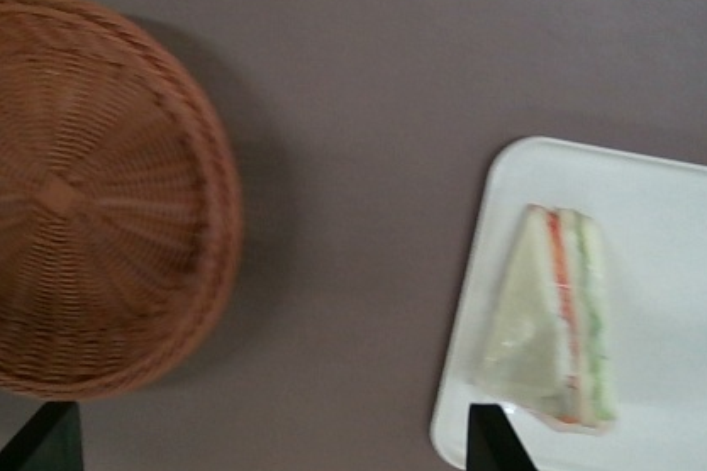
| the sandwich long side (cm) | 16.2 |
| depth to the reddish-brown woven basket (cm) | 50.0 |
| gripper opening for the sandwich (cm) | 8.2 |
